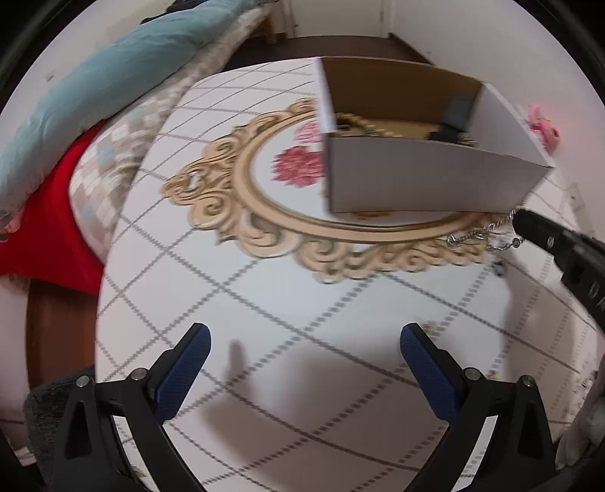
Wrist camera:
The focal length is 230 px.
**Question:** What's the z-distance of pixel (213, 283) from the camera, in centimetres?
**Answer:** 15.4 centimetres

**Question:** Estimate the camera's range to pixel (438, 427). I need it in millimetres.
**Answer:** 103 millimetres

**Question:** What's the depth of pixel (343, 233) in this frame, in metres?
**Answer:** 0.159 metres

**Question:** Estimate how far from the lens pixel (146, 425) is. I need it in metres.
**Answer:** 0.040 metres

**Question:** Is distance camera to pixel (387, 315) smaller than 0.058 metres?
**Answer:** no

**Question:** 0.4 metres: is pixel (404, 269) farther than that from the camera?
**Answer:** no

